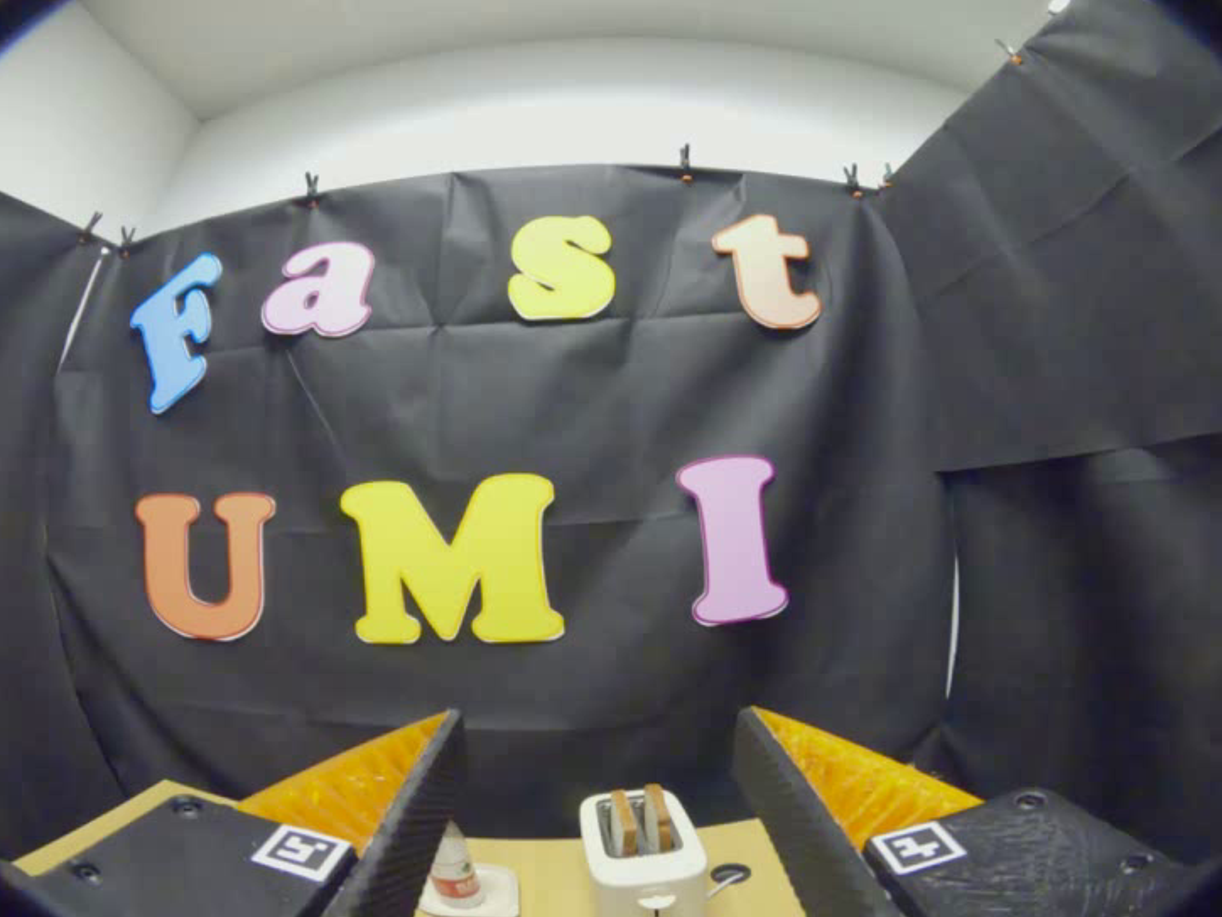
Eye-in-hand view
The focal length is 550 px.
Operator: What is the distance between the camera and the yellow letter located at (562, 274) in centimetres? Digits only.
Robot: 93.6
